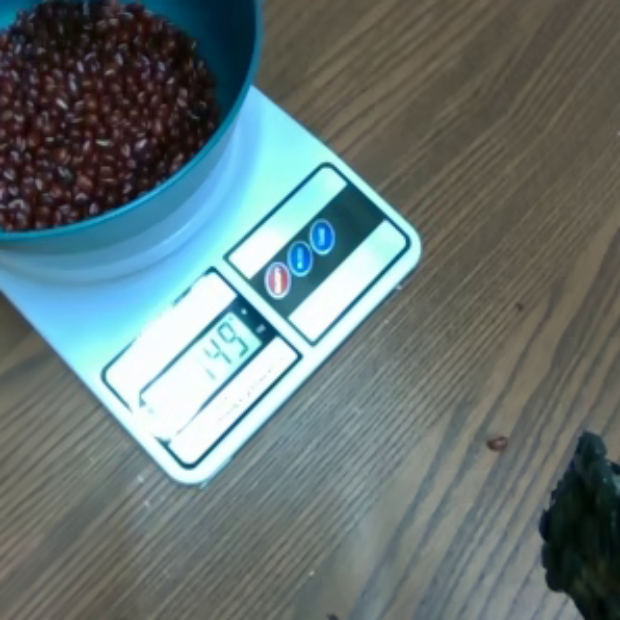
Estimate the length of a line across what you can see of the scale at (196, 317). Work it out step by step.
Physical size ≈ 15.0 cm
Opposite edges: (76, 370), (311, 134)
Size in the image = √((311 - 76)² + (370 - 134)²) = 333 px
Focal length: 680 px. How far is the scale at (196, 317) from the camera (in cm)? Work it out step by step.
Distance = focal length · physical size / size in the image = 680 · 15.0 / 333 = 30.6 cm
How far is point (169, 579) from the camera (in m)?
0.274
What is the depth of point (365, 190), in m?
0.312
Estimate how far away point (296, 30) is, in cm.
36.8
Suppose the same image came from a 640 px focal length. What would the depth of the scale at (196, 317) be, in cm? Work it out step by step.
Distance = focal length · physical size / size in the image = 640 · 15.0 / 333 = 28.8 cm
